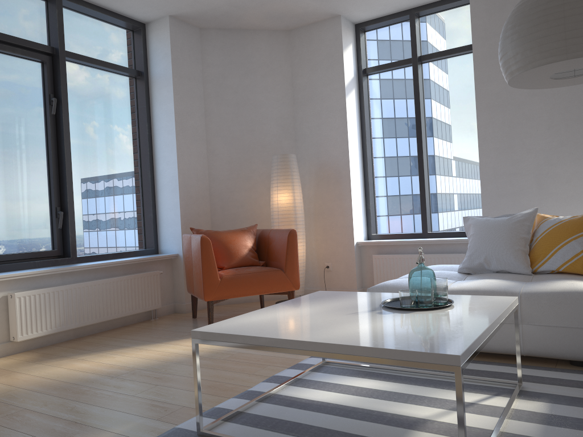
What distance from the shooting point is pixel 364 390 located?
2.49m

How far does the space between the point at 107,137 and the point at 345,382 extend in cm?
351

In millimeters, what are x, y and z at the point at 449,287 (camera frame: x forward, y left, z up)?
(3042, -952, -417)

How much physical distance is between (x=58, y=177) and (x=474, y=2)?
4.04 metres

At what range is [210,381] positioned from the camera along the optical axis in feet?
9.26

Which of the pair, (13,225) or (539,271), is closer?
(539,271)

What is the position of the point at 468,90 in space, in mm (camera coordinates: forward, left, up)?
(5096, -1784, 1290)

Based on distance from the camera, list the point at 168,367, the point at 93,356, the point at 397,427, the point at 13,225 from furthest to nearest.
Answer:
the point at 13,225 > the point at 93,356 > the point at 168,367 > the point at 397,427

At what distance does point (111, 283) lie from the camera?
438 centimetres

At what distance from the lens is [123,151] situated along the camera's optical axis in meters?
5.09

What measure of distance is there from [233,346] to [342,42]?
416 centimetres

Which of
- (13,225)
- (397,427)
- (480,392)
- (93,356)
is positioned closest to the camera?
(397,427)

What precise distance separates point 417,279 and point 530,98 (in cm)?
281

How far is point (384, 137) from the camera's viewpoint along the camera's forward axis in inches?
220

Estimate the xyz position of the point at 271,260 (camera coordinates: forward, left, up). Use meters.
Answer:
(4.60, 0.18, -0.39)

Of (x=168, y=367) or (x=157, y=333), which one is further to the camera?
(x=157, y=333)

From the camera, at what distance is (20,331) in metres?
3.70

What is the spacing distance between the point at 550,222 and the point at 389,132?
8.20 feet

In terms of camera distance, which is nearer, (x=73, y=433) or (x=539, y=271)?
(x=73, y=433)

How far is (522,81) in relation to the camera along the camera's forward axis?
2375 millimetres

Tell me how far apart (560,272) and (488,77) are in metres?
2.10

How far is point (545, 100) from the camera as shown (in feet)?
14.1

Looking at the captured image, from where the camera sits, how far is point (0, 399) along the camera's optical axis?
8.95 feet
